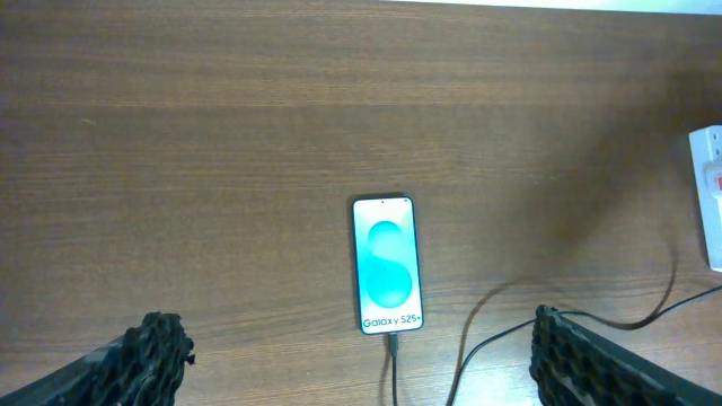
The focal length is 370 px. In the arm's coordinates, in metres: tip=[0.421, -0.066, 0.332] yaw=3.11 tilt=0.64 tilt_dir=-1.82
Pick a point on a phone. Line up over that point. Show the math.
Phone: at (381, 214)
Spot straight below the gripper: (313, 279)
Offset right in the picture ≈ 0.080 m
Offset up in the picture ≈ 0.078 m
Picture right, in the arm's axes = (cos(yaw), sin(yaw)) = (cos(3.11), sin(3.11)) = (-1.000, 0.032)
Picture up, in the arm's axes = (-sin(yaw), cos(yaw)) = (-0.032, -1.000)
Move = offset right × picture right + offset up × picture up = 0.080 × (-1.000, 0.032) + 0.078 × (-0.032, -1.000) = (-0.082, -0.075) m
Goal = tip + move = (0.421, -0.066) + (-0.082, -0.075) = (0.339, -0.141) m
Length of the move = √((-0.082)² + (-0.075)²) = 0.111 m
Already lined up (within 0.02 m)? 0.111 ≥ 0.02, so no
